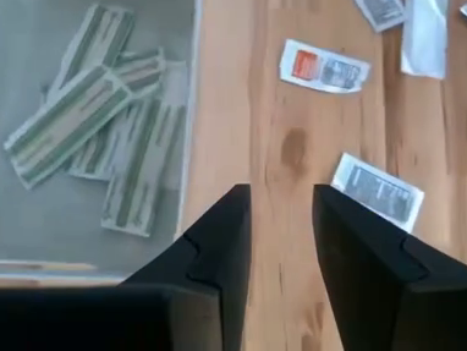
Checking alignment with the packet: does the arm go left or right? Answer: Easy: right.
How far forward must the end effector still travel before its fingertips draw level with the packet (centimetres)? Answer: 14.3 cm more.
